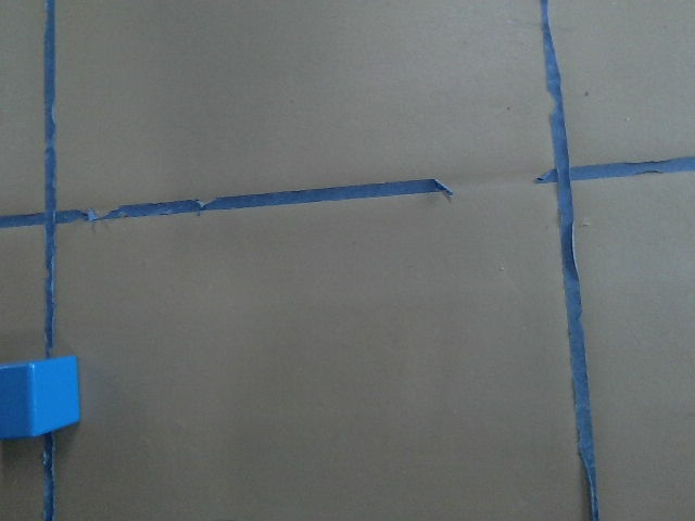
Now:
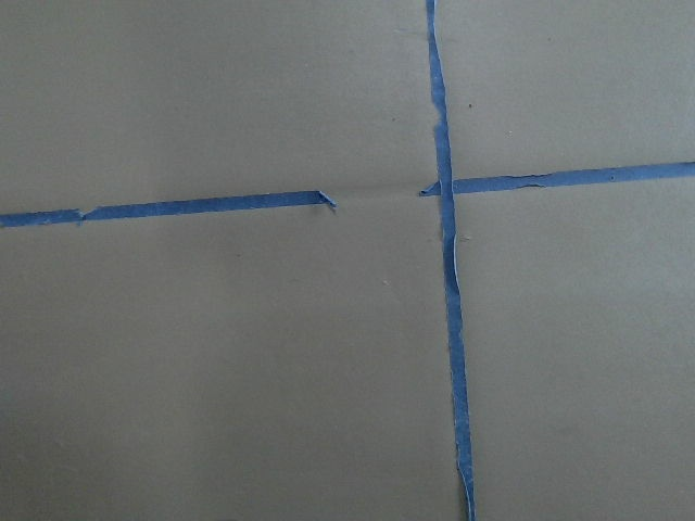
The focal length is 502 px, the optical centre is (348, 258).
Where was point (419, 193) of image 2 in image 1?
[535, 180]
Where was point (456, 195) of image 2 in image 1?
[573, 182]
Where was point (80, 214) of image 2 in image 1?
[200, 204]
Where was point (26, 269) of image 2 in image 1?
[148, 257]
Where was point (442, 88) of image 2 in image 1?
[557, 77]
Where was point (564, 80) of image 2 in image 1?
[681, 67]
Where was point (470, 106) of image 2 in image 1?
[586, 94]
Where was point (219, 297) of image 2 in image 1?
[337, 284]
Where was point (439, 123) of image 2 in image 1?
[554, 111]
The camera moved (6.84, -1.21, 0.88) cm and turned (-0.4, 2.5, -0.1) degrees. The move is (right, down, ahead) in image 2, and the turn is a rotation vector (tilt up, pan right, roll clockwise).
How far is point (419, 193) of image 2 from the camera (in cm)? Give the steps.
Match in image 1: (535, 180)
Lens distortion: small
With the camera's turn undone = (535, 180) rotated by (0.4, -2.5, 0.1) degrees = (511, 178)
Disparity in x = 511 - 419 = 92 px
Pixels from centre = 511 - 348 = 163 px
Depth = (focal length × move right - pixels from centre × move ahead) / disparity = (502 × 6.84 - 163 × 0.88) / 92 = (3433.68 - 143.44) / 92 = 3290.24 / 92 = 35.8 cm
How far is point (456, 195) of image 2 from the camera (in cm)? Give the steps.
Match in image 1: (573, 182)
Lens distortion: small
With the camera's turn undone = (573, 182) rotated by (0.4, -2.5, 0.1) degrees = (548, 180)
Disparity in x = 548 - 456 = 92 px
Pixels from centre = 548 - 348 = 200 px
Depth = (focal length × move right - pixels from centre × move ahead) / disparity = (502 × 6.84 - 200 × 0.88) / 92 = (3433.68 - 176) / 92 = 3257.68 / 92 = 35.4 cm
